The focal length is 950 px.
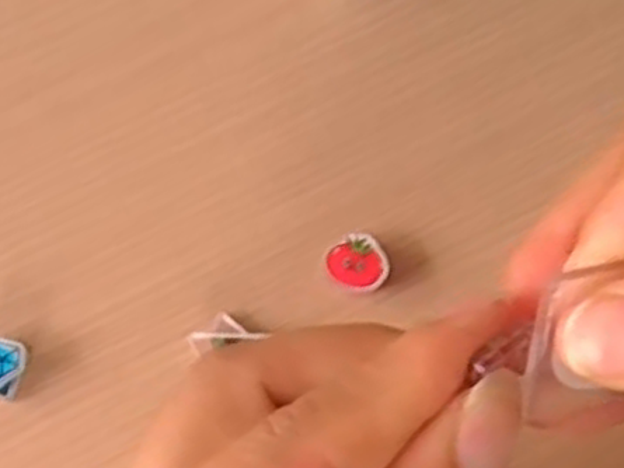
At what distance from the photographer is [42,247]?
0.230 metres

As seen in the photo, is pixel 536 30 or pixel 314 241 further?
pixel 536 30

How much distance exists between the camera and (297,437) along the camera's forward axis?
129 mm

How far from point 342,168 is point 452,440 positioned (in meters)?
0.113

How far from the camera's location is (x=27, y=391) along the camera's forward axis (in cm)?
21.5

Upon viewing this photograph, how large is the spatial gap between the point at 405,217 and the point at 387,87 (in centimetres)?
3.7

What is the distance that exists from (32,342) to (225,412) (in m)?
0.090

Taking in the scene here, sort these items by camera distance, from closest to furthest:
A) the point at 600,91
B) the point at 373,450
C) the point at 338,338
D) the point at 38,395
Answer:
the point at 373,450 → the point at 338,338 → the point at 38,395 → the point at 600,91

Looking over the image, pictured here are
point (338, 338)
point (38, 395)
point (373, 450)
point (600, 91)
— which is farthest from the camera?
point (600, 91)

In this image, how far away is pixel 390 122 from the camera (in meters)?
0.244

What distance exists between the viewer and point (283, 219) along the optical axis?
0.762ft

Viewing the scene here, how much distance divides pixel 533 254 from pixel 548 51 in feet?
0.356

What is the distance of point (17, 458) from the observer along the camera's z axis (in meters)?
0.210

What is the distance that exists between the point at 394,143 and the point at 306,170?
24 mm

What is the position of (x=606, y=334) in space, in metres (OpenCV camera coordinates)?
(0.043, 0.015, 0.140)

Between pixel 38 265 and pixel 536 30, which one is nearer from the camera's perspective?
pixel 38 265

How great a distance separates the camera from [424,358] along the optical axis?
0.137 m

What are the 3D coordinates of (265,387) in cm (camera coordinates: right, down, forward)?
(-0.7, 2.4, 14.7)

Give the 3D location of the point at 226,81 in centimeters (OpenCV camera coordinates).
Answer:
(-2.2, -4.0, 24.7)

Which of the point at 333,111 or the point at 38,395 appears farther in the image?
the point at 333,111

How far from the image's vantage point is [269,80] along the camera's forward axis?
0.812 ft

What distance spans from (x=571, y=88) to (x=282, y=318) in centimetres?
9.3

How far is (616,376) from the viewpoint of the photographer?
14.2cm
